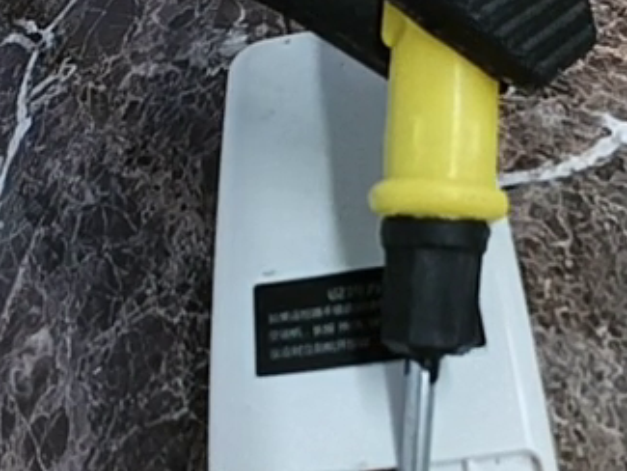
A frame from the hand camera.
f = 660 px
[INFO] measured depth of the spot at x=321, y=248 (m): 0.113
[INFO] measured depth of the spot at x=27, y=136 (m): 0.219
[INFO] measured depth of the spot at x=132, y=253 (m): 0.184
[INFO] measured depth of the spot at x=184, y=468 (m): 0.152
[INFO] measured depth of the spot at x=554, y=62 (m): 0.081
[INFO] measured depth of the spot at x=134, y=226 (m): 0.187
